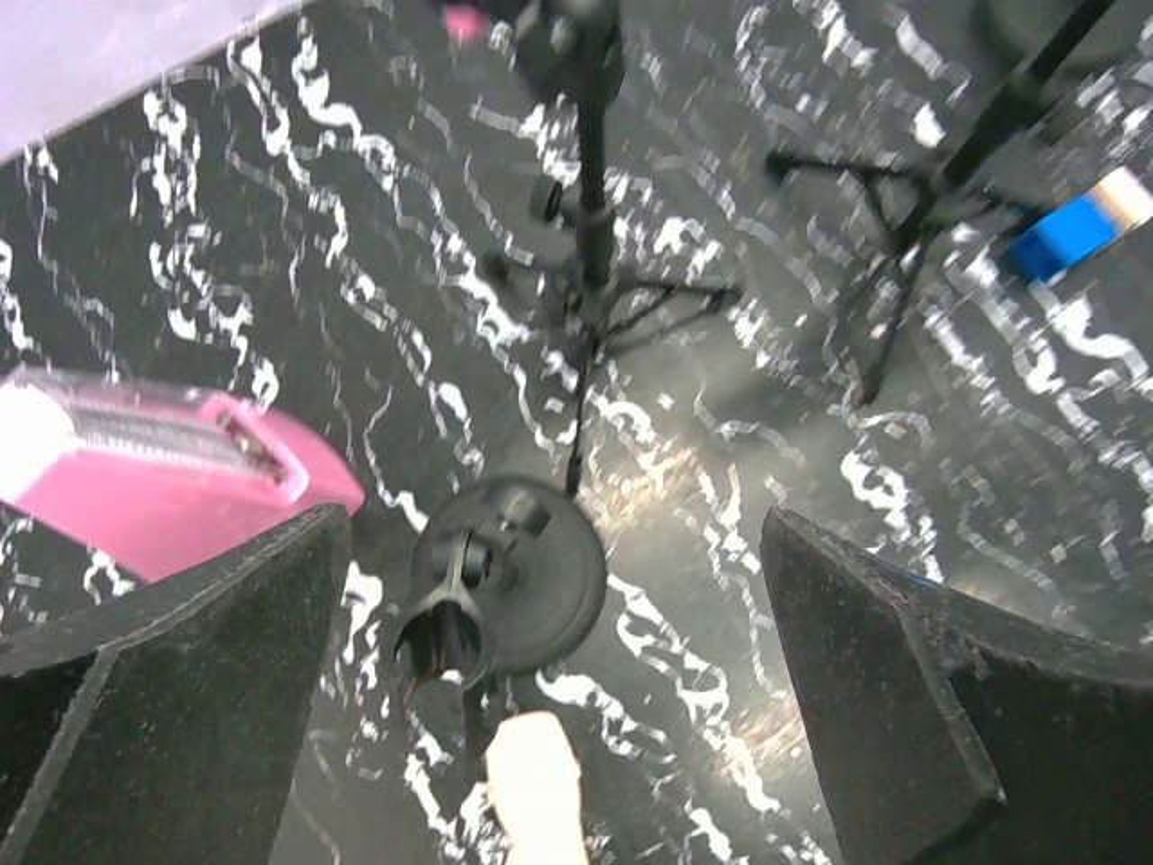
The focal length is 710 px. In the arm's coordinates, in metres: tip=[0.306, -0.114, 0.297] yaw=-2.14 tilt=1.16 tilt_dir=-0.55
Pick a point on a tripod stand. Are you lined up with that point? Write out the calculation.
Tripod stand: at (570, 40)
Where the gripper would land if it went straight down: (574, 600)
Error right in the image ≈ 0.002 m
Error up in the image ≈ 0.136 m
Image right, in the arm's axes = (cos(yaw), sin(yaw)) = (cos(-2.14), sin(-2.14)) = (-0.539, -0.842)
Image up, in the arm's axes = (-sin(yaw), cos(yaw)) = (0.842, -0.539)
Move = error right × image right + error up × image up = 0.002 × (-0.539, -0.842) + 0.136 × (0.842, -0.539) = (0.113, -0.075) m
New position = tip + move = (0.306, -0.114) + (0.113, -0.075) = (0.419, -0.189) m
Distance to move = √(0.113² + (-0.075)²) = 0.136 m
Lined up (within 0.02 m)? 0.136 ≥ 0.02, so no
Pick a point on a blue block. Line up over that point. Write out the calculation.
Blue block: at (1074, 229)
Where the gripper would land if it went straight down: (574, 600)
Error right in the image ≈ 0.300 m
Error up in the image ≈ 0.216 m
Image right, in the arm's axes = (cos(yaw), sin(yaw)) = (cos(-2.14), sin(-2.14)) = (-0.539, -0.842)
Image up, in the arm's axes = (-sin(yaw), cos(yaw)) = (0.842, -0.539)
Move = error right × image right + error up × image up = 0.300 × (-0.539, -0.842) + 0.216 × (0.842, -0.539) = (0.020, -0.369) m
New position = tip + move = (0.306, -0.114) + (0.020, -0.369) = (0.326, -0.483) m
Distance to move = √(0.020² + (-0.369)²) = 0.370 m
Lined up before moving (within 0.02 m)? 0.370 ≥ 0.02, so no
